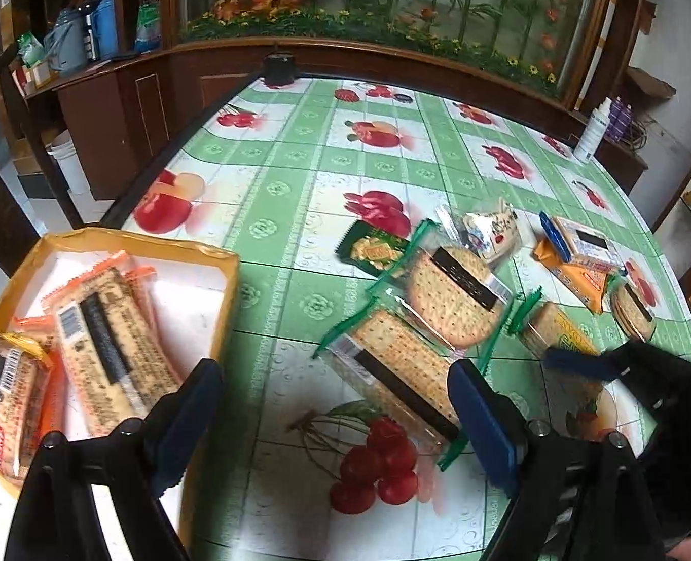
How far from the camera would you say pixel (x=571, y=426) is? 17.1 cm
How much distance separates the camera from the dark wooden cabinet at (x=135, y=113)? 95.1 cm
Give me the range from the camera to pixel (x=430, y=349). 18.1 cm
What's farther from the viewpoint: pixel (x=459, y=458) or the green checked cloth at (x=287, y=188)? the green checked cloth at (x=287, y=188)
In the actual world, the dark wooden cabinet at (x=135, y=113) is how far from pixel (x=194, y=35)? 41.3 cm
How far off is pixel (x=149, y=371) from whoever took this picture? 12.1 cm
